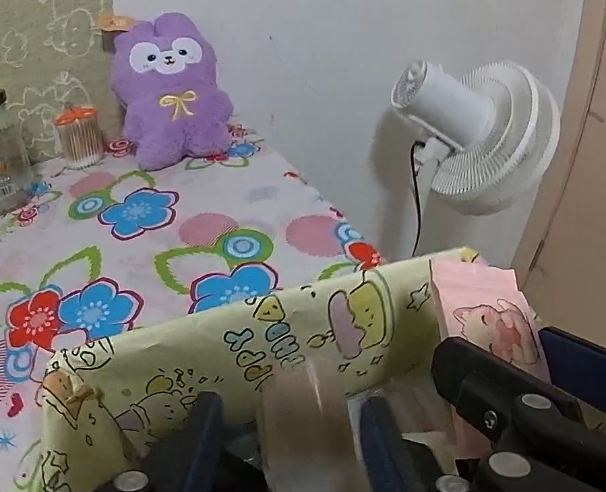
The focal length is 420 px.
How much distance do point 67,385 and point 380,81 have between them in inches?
28.76

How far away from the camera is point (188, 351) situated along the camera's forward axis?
0.489 ft

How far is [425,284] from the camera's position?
0.607ft

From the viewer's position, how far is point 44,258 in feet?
1.103

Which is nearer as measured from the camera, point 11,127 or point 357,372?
point 357,372

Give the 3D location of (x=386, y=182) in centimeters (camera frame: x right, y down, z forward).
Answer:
(17.8, -13.6, 87.0)

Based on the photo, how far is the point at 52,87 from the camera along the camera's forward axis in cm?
47.7

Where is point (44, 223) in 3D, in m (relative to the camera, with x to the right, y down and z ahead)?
(-0.276, -0.032, 0.384)

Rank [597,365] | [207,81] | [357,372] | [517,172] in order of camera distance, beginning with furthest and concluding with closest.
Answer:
1. [517,172]
2. [207,81]
3. [357,372]
4. [597,365]

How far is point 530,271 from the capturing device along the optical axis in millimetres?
1189

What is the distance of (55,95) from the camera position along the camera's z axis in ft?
1.592

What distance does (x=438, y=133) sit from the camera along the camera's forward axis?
0.634 meters

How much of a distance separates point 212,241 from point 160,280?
0.063 meters

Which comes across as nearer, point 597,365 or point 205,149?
point 597,365

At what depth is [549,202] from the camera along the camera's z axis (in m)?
1.058

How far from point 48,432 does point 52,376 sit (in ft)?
0.076

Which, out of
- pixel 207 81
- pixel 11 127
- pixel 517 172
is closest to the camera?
pixel 11 127

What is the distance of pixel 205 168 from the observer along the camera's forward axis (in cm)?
47.0

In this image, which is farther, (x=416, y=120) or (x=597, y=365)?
(x=416, y=120)

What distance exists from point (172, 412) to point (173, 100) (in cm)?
39.0

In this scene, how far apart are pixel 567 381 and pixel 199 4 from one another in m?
0.609

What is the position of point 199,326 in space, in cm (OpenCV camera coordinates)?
(-3.9, 3.0, 14.9)

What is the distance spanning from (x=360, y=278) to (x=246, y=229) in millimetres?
214
